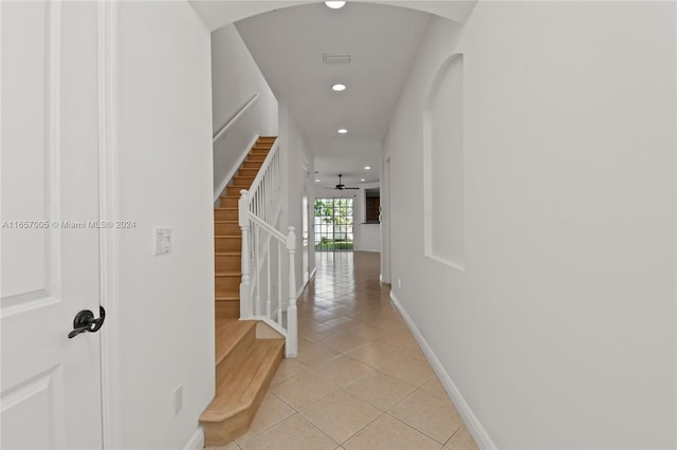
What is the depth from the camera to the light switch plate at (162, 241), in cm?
129.9
